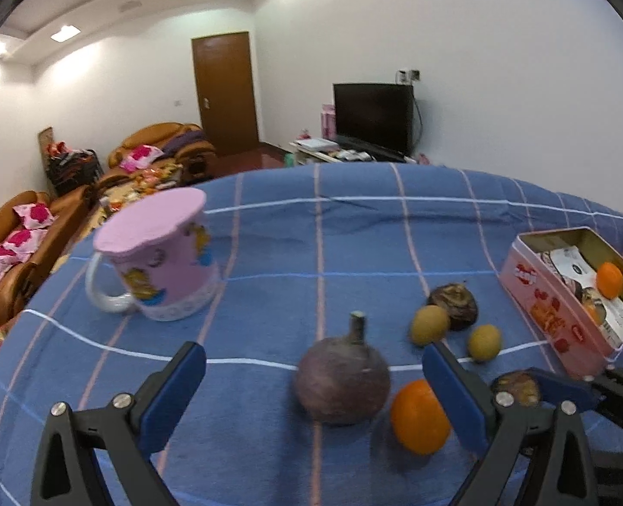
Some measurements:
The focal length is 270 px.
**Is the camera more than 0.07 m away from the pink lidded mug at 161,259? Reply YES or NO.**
YES

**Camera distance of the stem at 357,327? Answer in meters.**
about 0.121 m

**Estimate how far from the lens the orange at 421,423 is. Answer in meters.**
about 0.097 m

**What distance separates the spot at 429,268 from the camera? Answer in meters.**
about 0.228 m

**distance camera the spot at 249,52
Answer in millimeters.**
about 3173 mm

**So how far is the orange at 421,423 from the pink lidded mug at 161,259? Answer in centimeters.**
about 18.5 cm

